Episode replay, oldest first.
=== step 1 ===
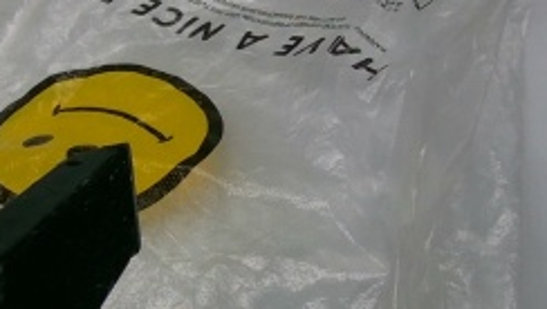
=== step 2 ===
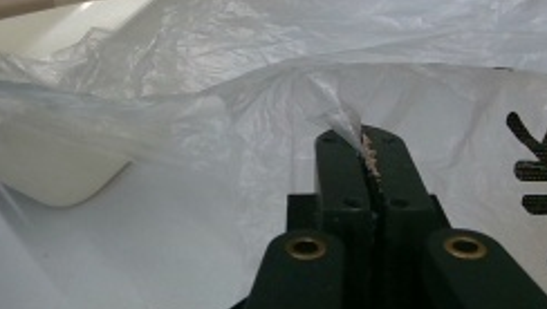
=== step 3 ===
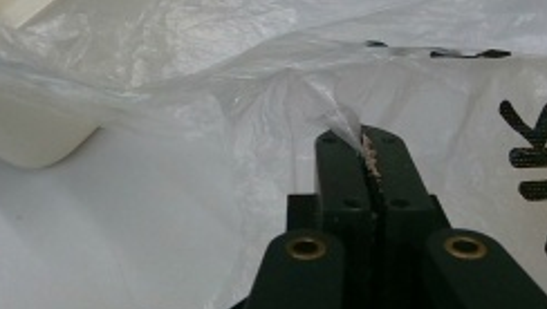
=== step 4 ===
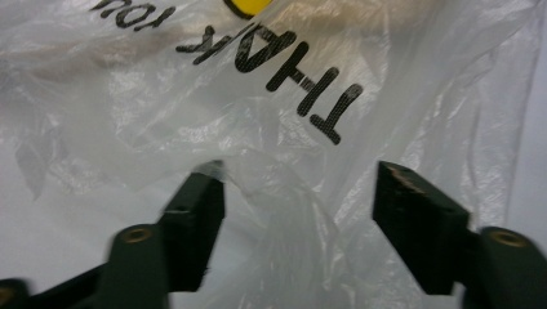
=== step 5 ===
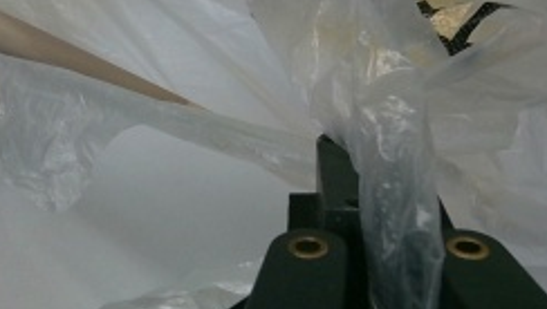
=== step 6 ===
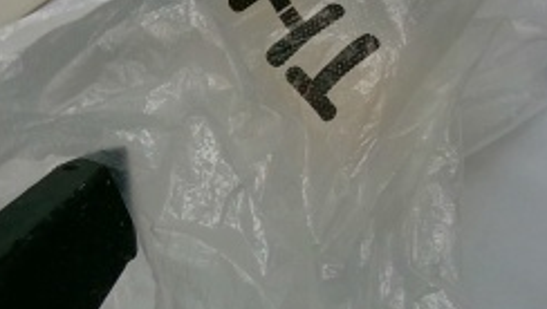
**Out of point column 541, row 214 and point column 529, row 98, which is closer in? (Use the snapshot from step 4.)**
point column 541, row 214

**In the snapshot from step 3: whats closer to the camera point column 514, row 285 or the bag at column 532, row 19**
point column 514, row 285

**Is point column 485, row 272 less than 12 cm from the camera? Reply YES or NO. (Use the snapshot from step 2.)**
YES

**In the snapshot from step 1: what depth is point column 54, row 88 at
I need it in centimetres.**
24.2 cm

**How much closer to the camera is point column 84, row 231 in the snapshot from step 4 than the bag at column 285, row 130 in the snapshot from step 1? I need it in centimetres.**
7.0 cm

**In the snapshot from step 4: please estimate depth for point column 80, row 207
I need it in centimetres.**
13.7 cm

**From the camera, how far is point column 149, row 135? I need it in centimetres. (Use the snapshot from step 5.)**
35.9 cm

